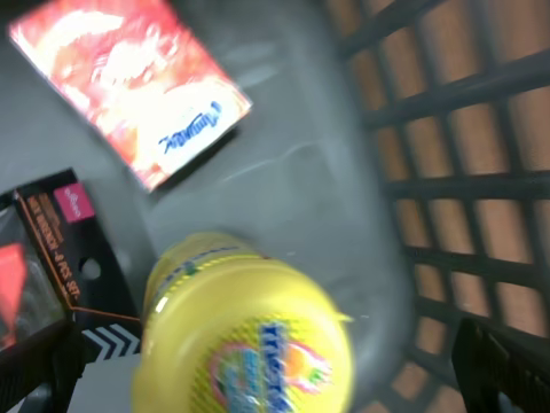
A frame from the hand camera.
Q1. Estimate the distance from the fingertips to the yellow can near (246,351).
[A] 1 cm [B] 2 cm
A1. A

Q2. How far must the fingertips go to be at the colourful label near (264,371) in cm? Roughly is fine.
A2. 1 cm

